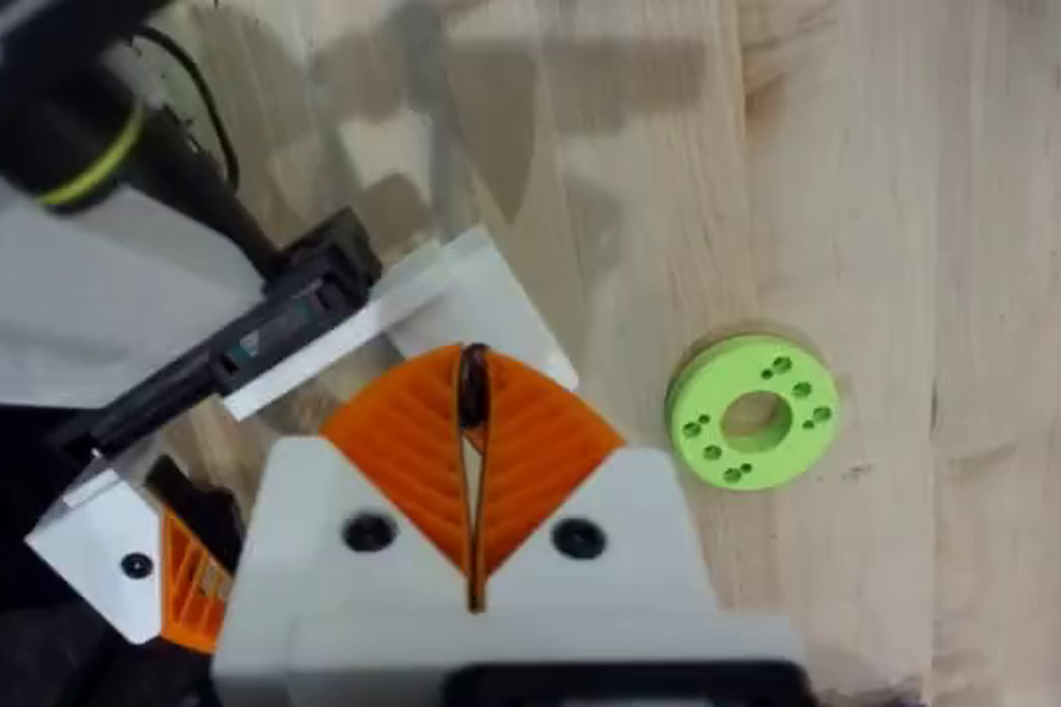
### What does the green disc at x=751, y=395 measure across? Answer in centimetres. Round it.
The width of the green disc at x=751, y=395 is 9 cm.

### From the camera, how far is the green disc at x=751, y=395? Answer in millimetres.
Measured from the camera, the green disc at x=751, y=395 is 400 mm away.

